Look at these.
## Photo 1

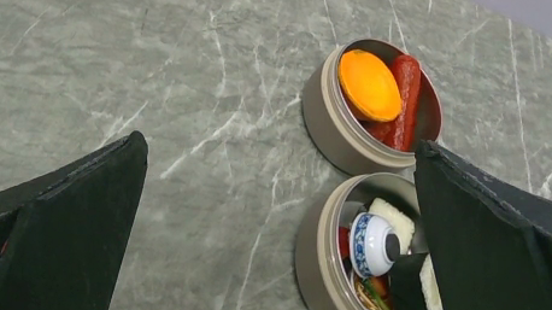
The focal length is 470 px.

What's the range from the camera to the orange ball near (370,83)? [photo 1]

37.5 centimetres

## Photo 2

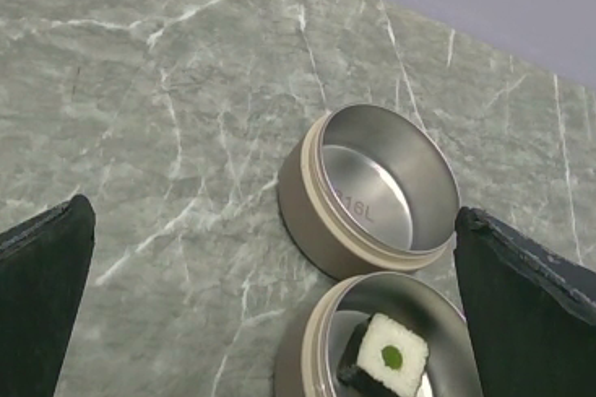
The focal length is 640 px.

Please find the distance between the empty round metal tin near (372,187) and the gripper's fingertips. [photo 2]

30.8 centimetres

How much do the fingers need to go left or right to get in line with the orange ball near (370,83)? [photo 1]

right: 6.2 centimetres

